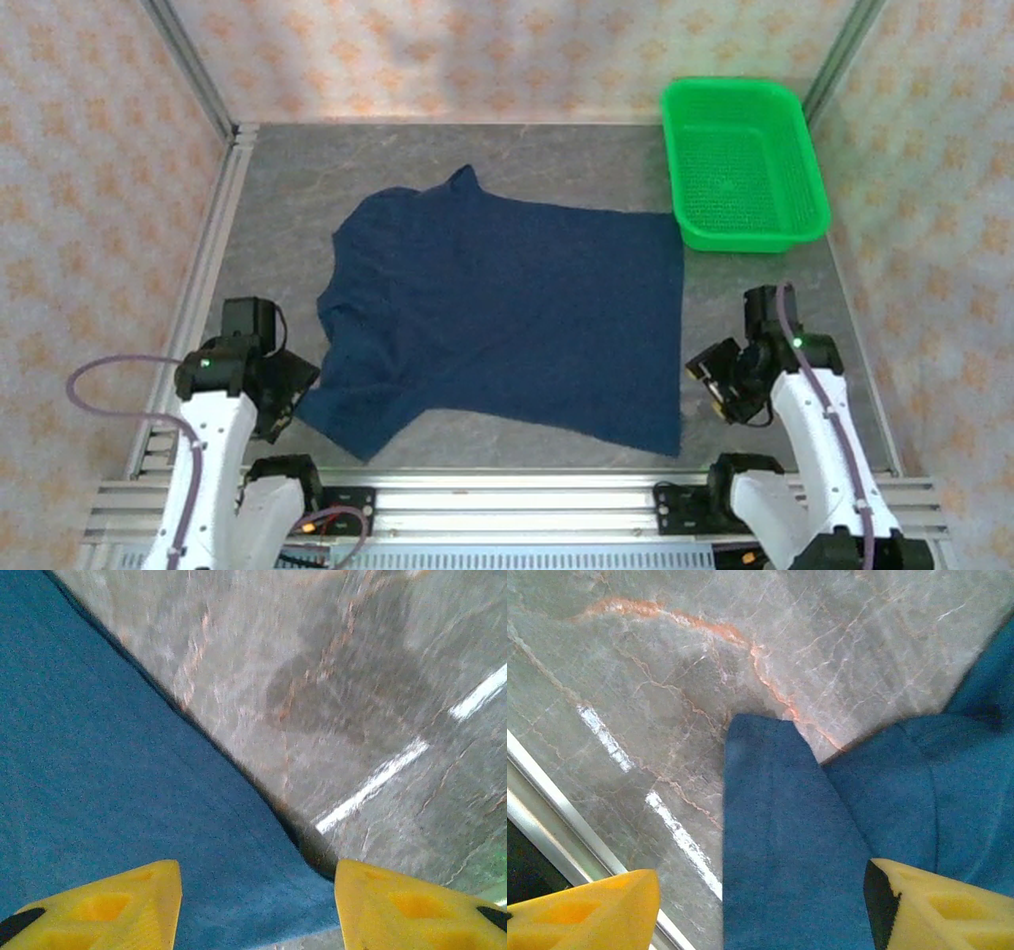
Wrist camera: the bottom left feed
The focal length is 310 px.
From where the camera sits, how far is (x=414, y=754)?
13.0 cm

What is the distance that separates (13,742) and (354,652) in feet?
0.693

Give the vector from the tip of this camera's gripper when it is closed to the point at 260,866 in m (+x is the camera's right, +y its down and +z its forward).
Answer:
(0.002, 0.028, 0.088)

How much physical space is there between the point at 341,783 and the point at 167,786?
0.095 metres

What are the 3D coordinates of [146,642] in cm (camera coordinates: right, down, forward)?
(-5.1, -5.4, 14.3)

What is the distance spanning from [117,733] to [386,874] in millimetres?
148

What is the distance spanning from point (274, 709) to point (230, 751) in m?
0.032

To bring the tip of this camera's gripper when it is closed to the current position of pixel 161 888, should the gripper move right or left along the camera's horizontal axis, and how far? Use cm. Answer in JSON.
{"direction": "left", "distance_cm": 2.4}

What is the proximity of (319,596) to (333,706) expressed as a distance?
4.3 cm

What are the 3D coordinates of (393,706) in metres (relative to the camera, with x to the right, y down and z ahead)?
(0.055, -0.021, 0.124)

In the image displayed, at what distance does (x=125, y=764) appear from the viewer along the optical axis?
176 mm

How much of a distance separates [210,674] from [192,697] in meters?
0.015

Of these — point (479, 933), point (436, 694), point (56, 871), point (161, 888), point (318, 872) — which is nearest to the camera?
point (479, 933)

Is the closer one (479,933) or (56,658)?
(479,933)

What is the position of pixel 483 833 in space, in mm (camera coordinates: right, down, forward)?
(101, 34, 136)

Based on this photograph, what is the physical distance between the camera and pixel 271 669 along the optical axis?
13.2 cm

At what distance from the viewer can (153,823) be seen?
7.50 inches

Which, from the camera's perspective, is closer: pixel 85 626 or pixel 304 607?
pixel 304 607

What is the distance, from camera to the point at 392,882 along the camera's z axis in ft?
0.241

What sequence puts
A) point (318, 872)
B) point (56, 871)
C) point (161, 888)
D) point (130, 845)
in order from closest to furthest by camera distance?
point (161, 888) < point (318, 872) < point (130, 845) < point (56, 871)

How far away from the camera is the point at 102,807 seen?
19.7cm

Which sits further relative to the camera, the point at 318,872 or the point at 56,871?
the point at 56,871

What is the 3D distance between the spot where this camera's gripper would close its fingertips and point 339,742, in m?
0.071

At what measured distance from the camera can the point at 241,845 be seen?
0.584 ft

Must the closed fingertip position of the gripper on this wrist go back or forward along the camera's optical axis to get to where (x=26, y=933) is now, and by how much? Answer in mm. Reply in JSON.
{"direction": "back", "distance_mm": 38}

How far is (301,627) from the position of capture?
0.121 m

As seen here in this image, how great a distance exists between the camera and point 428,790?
0.443ft
